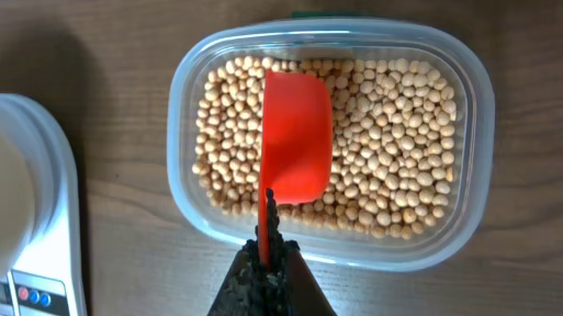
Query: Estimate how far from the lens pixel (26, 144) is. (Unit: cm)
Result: 26.9
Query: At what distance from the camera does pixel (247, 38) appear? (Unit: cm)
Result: 18.3
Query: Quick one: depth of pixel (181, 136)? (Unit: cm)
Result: 19.9
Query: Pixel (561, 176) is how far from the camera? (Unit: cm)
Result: 21.4
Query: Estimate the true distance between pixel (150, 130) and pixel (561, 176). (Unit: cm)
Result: 27.8
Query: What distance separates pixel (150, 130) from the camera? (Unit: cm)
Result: 28.4
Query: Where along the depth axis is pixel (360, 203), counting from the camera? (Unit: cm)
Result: 19.8
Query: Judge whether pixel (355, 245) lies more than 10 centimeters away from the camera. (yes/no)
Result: Yes.
